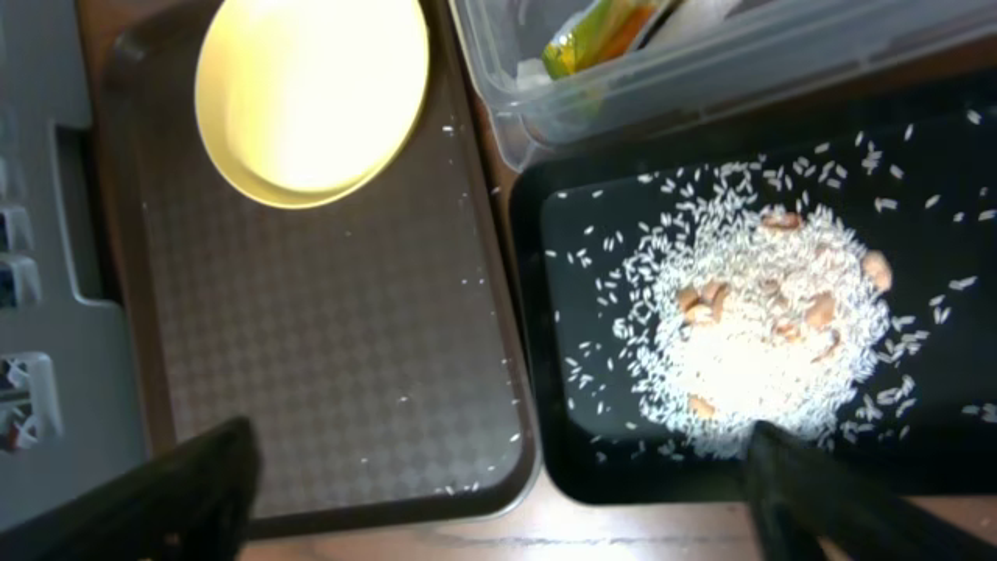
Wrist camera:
If the robot was trying to centre the yellow plate at (313, 64), did its aim overshoot to the right?
Answer: Yes
If you push the brown tray at (323, 321) toward the centre of the photo, on which side of it are you, right or left?
Answer: Left
